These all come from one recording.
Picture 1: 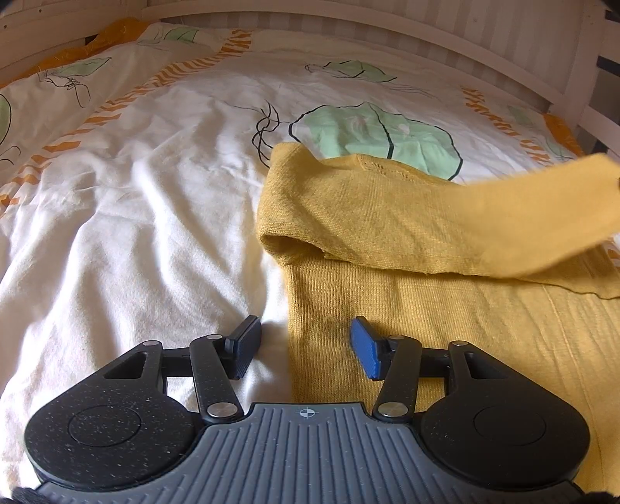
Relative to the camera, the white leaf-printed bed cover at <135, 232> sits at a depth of 16 centimeters.
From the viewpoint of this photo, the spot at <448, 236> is 19 centimeters away.
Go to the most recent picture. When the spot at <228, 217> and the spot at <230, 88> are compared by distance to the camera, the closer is the spot at <228, 217>.
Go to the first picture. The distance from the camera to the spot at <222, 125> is 29 centimeters.
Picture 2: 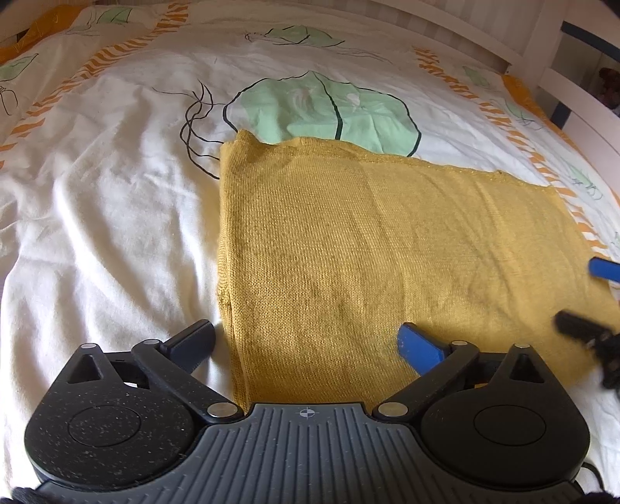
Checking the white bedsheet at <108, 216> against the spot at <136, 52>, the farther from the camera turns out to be the spot at <136, 52>.
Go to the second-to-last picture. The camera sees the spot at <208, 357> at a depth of 8 centimeters.
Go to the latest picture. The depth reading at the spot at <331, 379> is 12 centimeters.
